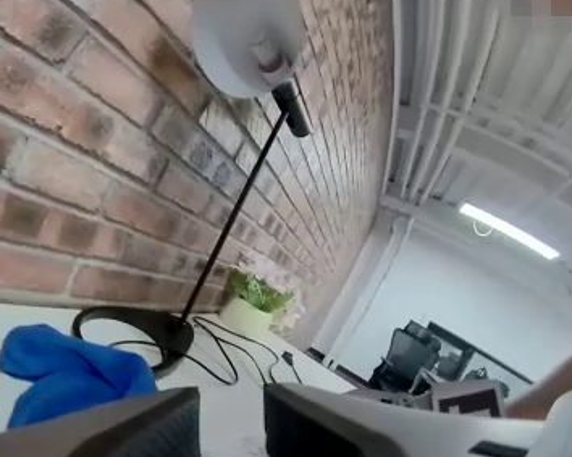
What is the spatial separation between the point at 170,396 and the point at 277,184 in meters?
0.588

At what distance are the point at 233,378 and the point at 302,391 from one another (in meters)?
0.307

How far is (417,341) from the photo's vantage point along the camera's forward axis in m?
2.447

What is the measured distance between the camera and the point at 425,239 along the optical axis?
11.452 ft

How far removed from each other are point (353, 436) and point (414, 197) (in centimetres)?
350.2

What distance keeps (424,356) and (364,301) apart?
112.3 cm

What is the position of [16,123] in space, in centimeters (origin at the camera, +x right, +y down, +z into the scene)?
(-23.7, -11.2, 13.5)

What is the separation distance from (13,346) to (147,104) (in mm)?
298

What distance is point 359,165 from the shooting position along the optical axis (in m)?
1.393

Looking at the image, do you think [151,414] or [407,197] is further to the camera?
[407,197]

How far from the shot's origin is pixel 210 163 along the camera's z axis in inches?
15.64

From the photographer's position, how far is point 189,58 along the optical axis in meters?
0.285

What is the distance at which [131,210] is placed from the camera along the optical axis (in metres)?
0.288

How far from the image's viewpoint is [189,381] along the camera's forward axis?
0.835 feet

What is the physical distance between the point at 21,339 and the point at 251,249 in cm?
54.9

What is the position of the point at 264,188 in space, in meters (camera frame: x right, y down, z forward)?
(-0.050, -0.097, 0.583)

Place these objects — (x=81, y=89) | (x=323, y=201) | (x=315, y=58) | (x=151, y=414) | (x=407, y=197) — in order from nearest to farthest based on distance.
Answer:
1. (x=151, y=414)
2. (x=81, y=89)
3. (x=315, y=58)
4. (x=323, y=201)
5. (x=407, y=197)

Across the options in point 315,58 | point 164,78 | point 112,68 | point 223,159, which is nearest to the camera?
point 112,68

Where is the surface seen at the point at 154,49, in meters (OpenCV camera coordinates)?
(-0.144, -0.225, 0.237)

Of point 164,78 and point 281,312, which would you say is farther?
point 281,312

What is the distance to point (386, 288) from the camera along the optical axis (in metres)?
3.414

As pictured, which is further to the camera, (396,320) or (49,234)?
(396,320)

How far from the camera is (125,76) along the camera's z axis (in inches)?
8.63
